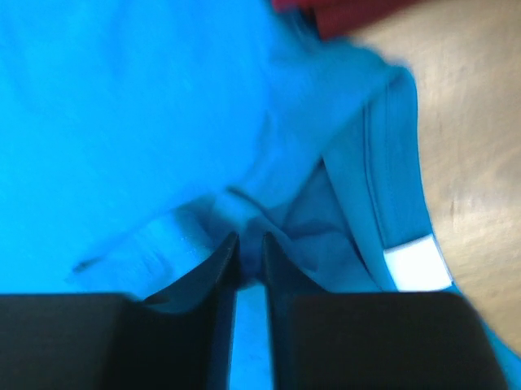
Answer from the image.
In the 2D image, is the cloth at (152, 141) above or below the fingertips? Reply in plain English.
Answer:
The cloth at (152, 141) appears above the fingertips in the 2D image.
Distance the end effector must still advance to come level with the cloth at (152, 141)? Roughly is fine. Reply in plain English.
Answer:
Measured along the approach axis, the fingertips are short of the cloth at (152, 141) by 2 in.
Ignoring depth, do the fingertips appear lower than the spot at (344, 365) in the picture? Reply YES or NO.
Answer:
NO.
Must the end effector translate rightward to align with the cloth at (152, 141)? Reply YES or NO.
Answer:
NO
